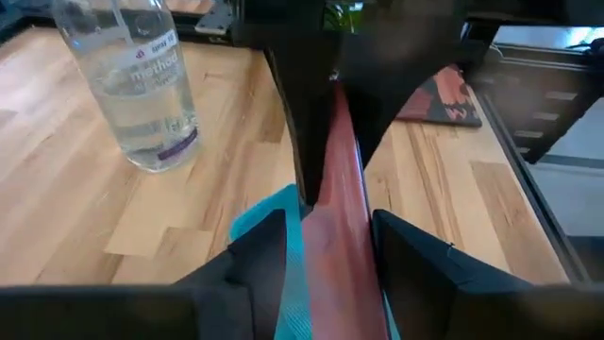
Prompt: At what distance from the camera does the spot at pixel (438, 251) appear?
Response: 0.073 m.

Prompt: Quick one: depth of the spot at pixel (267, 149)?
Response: 0.349 m.

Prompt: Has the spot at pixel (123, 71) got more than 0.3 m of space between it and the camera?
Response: No.

